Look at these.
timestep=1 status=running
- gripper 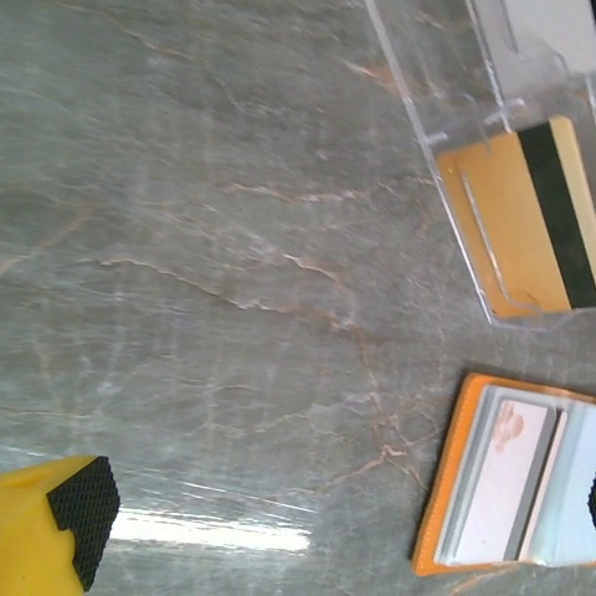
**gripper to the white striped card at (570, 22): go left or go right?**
right

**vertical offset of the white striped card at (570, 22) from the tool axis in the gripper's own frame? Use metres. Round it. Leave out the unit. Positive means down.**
-0.09

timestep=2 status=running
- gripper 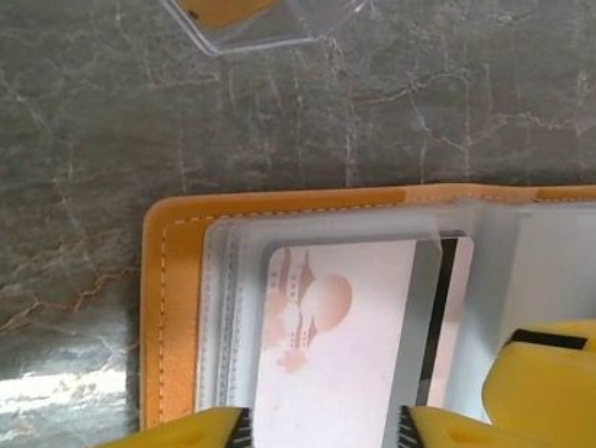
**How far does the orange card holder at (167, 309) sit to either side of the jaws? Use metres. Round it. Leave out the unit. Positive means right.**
-0.03

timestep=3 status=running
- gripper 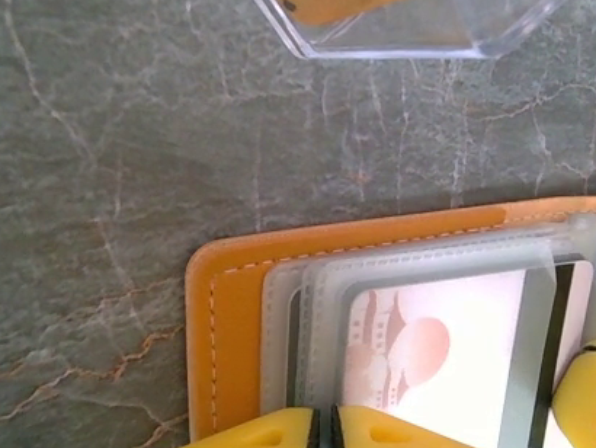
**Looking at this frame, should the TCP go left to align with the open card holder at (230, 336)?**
yes

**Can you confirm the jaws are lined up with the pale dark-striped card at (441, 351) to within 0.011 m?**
no

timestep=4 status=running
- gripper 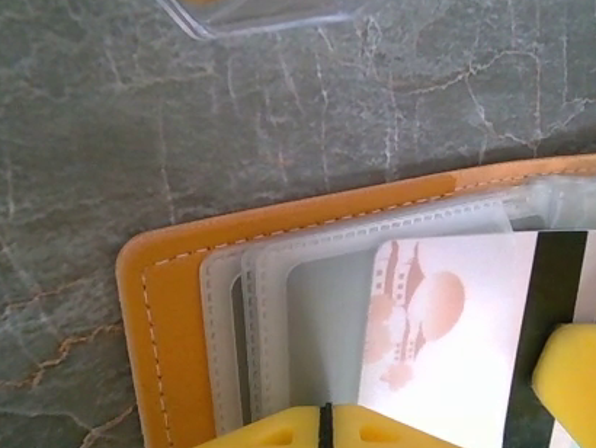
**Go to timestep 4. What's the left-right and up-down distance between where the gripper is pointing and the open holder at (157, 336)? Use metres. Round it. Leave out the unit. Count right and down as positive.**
(-0.02, -0.02)

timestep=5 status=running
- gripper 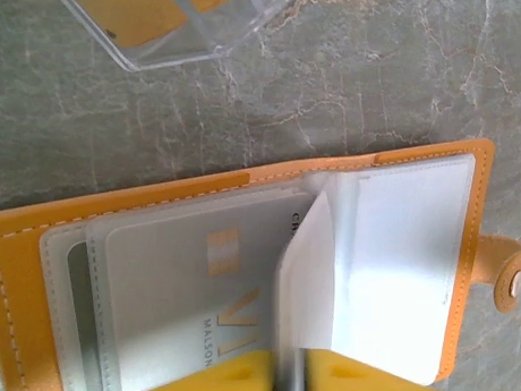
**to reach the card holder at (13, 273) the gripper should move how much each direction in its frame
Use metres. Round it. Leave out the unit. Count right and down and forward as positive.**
(-0.05, -0.03, +0.00)

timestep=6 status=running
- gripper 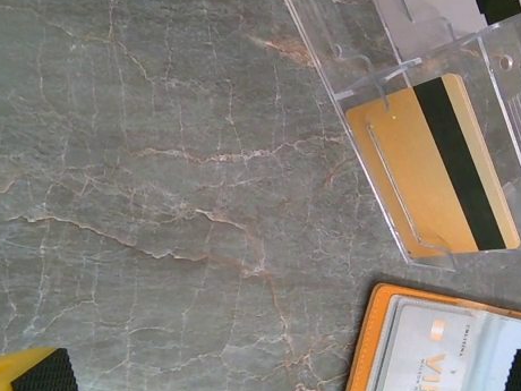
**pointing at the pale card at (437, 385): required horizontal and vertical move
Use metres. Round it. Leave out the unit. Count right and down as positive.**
(+0.08, +0.12)

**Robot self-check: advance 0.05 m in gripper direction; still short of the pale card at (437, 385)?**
yes

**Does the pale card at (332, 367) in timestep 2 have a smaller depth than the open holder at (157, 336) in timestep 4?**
no

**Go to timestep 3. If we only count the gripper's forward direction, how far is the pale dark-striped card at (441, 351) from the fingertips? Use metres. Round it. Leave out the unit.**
0.01

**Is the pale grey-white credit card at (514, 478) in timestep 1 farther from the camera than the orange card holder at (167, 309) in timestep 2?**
yes

